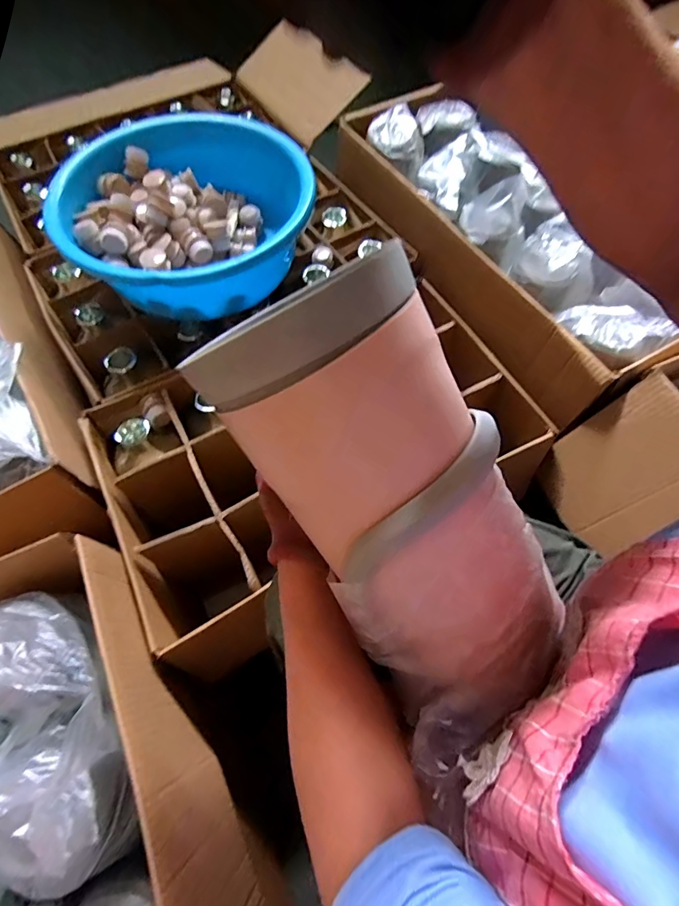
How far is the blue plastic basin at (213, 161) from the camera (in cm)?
71.6
